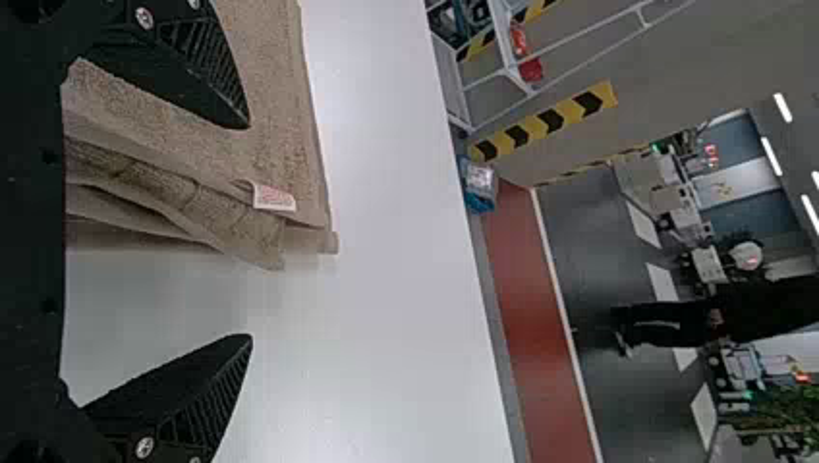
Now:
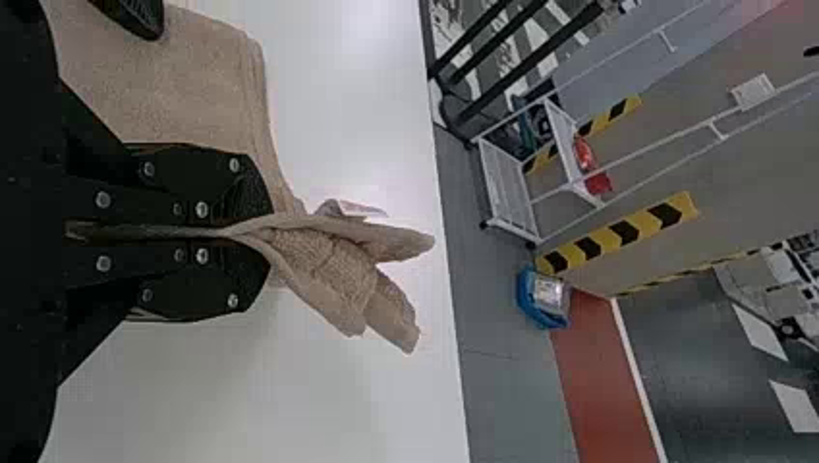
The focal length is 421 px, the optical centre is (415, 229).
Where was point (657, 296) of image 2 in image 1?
[567, 189]
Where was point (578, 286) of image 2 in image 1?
[504, 176]
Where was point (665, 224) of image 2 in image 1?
[587, 113]
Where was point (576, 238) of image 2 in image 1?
[507, 126]
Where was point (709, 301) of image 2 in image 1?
[608, 197]
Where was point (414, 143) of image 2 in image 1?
out of view
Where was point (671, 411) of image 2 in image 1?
[575, 288]
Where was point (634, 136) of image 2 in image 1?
[566, 24]
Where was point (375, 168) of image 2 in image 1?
out of view
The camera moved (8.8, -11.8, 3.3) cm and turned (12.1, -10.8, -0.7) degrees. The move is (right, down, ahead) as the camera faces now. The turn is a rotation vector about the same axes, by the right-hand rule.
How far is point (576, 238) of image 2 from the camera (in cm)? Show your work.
In image 1: (507, 126)
Lens distortion: small
Corrected for the turn = (507, 126) rotated by (-12.1, 10.8, 0.7) degrees = (592, 215)
Disparity in y = 215 - 238 = -23 px
Pixels from centre = 215 - 229 = -14 px
Depth = (focal length * move down - pixels from centre * move ahead) / disparity = (421 * (-11.8) - (-14) * 3.3) / (-23) = (-4967.8 - (-46.2)) / (-23) = -4921.6 / (-23) = 214.0 cm
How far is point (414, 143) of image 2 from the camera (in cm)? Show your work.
In image 1: out of view, so can't triangulate
Depth ~ 53.3 cm
